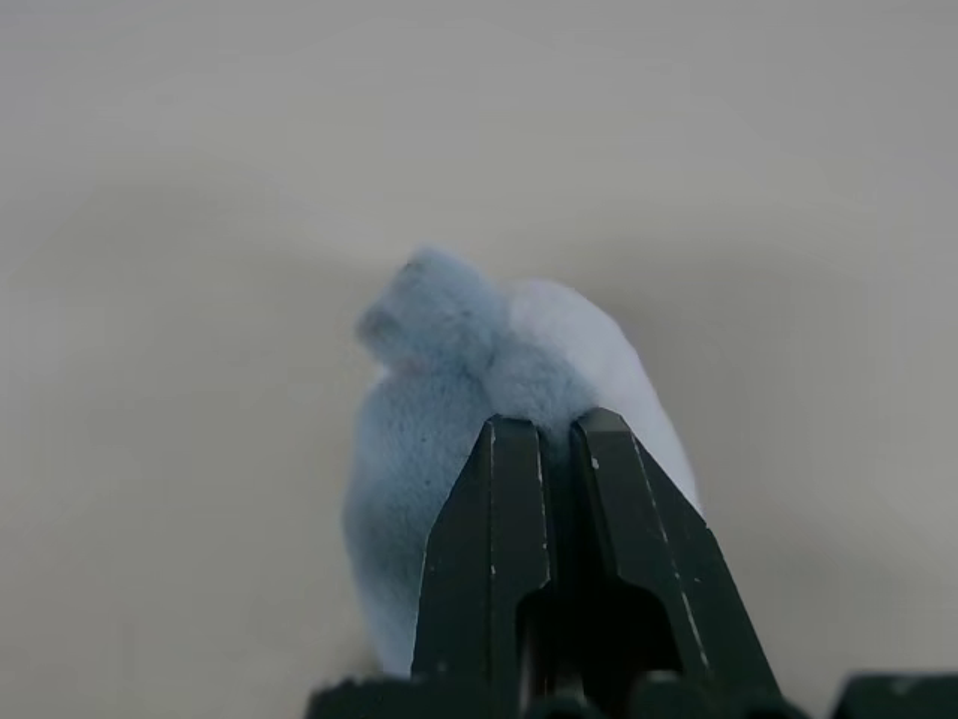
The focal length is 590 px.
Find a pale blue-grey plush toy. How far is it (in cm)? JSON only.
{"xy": [470, 351], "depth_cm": 9.5}
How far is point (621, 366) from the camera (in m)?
0.103
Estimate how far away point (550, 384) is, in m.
0.089
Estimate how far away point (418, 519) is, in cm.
9.2
